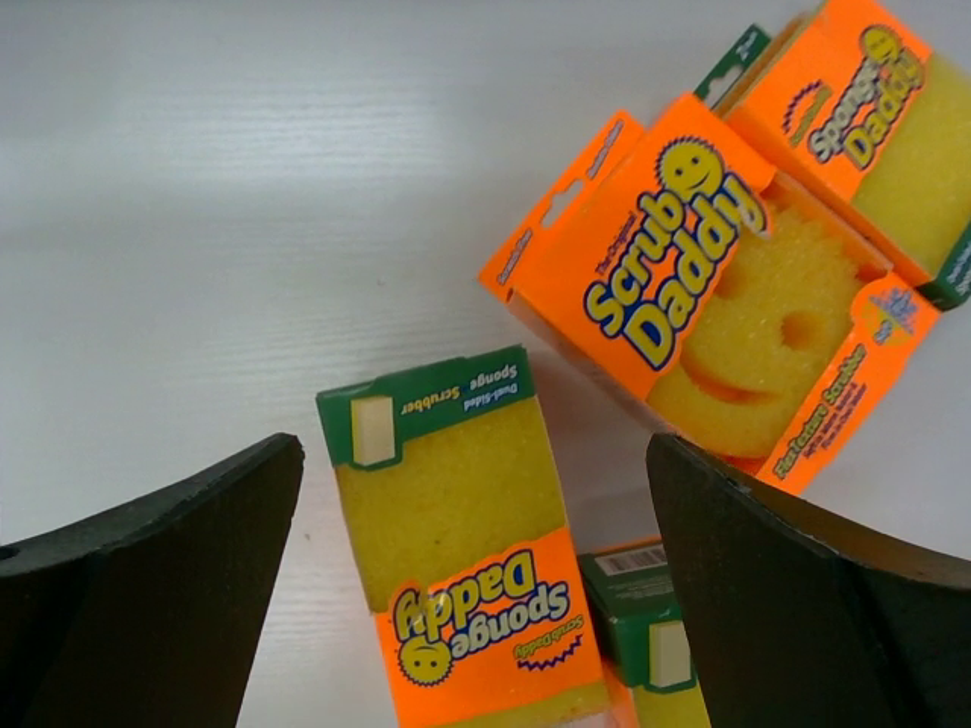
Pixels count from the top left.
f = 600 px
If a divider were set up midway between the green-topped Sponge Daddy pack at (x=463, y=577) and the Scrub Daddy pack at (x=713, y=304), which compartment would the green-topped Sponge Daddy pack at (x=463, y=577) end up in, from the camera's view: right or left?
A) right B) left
B
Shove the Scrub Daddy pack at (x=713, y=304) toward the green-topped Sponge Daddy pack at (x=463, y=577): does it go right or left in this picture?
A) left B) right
A
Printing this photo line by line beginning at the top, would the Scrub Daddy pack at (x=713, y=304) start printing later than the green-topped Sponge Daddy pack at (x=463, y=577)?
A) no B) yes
A
